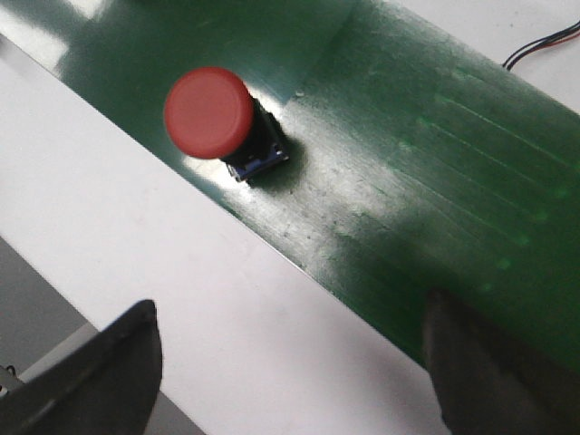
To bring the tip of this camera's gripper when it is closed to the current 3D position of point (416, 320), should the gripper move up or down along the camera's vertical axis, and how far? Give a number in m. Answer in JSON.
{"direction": "down", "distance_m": 0.024}

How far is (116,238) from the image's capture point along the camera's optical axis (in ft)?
1.086

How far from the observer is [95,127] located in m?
0.336

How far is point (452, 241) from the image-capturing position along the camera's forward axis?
0.219 metres

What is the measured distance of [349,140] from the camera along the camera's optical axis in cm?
23.2

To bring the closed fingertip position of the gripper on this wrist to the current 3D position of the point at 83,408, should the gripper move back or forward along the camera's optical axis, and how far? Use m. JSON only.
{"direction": "back", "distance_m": 0.042}

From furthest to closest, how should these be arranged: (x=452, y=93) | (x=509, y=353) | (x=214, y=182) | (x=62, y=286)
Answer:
(x=62, y=286) > (x=214, y=182) > (x=452, y=93) > (x=509, y=353)

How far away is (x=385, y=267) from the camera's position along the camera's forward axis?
0.226 meters

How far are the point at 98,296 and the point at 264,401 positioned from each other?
14.4cm

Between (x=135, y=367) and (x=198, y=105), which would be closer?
(x=135, y=367)

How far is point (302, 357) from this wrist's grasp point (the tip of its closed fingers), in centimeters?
20.1

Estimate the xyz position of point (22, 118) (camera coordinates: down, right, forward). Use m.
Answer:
(-0.070, -0.211, 0.348)

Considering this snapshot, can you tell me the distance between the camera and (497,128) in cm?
21.6

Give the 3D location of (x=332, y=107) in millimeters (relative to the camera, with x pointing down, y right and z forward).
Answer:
(-53, 20, 234)

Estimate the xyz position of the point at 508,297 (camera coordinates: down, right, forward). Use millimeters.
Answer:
(43, 102, 213)

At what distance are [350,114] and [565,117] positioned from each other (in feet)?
0.330

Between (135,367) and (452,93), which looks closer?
(135,367)

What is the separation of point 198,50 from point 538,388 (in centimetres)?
23.2

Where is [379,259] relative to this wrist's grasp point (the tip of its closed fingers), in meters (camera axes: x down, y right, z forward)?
(-0.005, 0.043, 0.109)

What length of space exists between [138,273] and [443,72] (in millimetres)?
246

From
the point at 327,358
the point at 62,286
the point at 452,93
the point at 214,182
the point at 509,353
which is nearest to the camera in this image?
the point at 509,353

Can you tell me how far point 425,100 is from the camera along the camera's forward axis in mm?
224

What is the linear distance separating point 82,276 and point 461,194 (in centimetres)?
27.4

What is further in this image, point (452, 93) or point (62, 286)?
point (62, 286)

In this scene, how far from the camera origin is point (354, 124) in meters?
0.231

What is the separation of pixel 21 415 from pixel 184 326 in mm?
264

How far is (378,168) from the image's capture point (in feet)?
0.749
